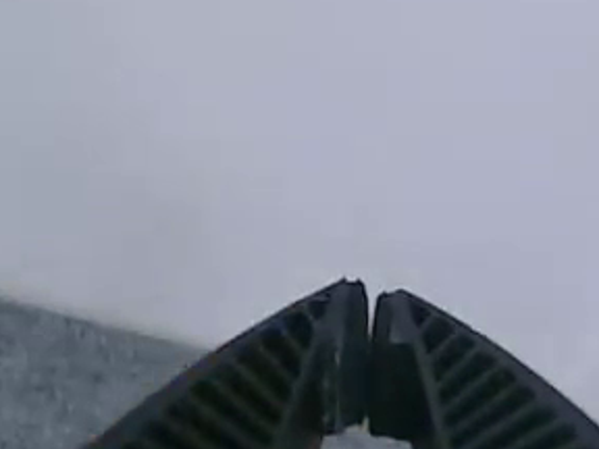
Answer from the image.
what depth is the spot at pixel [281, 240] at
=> around 0.450 metres
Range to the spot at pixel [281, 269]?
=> around 0.460 metres
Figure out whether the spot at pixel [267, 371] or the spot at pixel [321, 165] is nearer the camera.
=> the spot at pixel [267, 371]
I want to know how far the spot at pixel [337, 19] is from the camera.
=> around 0.387 metres
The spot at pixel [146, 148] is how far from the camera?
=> around 0.407 metres
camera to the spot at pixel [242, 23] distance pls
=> around 0.381 metres
